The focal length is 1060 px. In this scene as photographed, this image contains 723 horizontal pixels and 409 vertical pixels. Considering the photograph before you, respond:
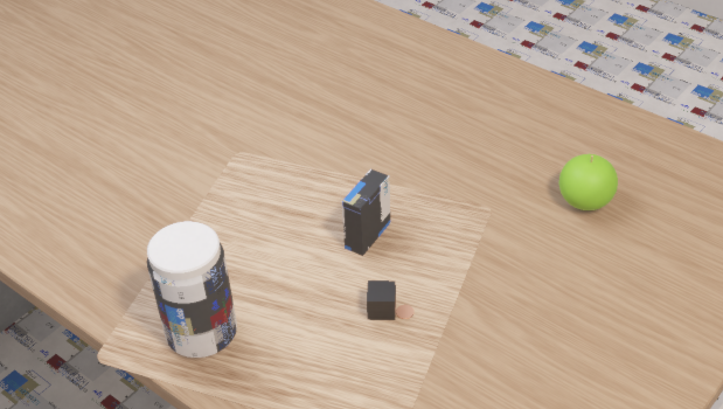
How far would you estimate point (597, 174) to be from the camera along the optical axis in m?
1.36

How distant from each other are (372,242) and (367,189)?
81mm

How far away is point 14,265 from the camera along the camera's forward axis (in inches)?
54.10

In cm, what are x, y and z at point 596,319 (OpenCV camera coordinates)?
(28.2, 13.8, 127.3)

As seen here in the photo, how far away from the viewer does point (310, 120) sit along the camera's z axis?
1571 mm

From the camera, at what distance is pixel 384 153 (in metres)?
1.51

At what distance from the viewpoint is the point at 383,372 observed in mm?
1226

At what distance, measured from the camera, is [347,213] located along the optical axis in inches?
52.13

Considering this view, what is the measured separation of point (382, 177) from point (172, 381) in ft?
1.20

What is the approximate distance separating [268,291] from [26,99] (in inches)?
22.71

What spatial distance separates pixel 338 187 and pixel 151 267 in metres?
0.36

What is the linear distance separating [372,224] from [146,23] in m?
0.66

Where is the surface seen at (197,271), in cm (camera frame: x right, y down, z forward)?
(-17.9, 7.4, 115.5)

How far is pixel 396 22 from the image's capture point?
1.75m

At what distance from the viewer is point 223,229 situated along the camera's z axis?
1408 millimetres

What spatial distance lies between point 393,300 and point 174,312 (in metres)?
0.26

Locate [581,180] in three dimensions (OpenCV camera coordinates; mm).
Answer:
(283, -31, 1366)

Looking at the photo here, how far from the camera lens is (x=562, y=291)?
1308 mm
